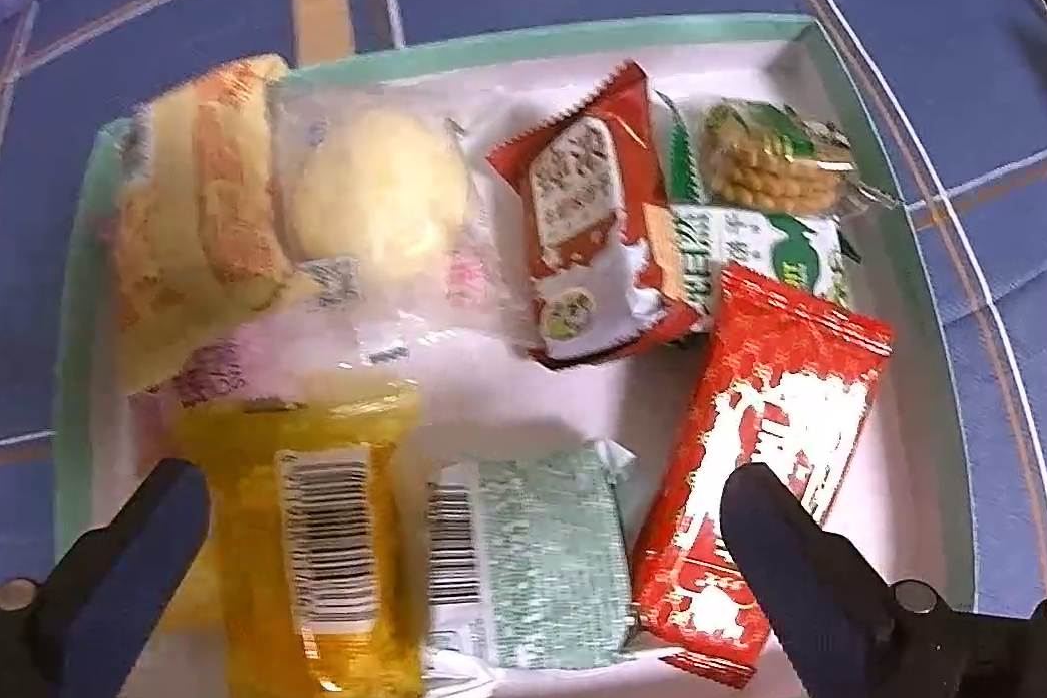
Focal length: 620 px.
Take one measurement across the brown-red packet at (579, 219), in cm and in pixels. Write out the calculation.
Real span ≈ 4.5 cm
Edge pixels: (524, 233), (667, 199)
Apparent span = √((667 - 524)² + (233 - 199)²) = 147 px
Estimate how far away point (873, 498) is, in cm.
16.2
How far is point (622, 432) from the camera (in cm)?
18.4
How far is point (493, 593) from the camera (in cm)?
14.1
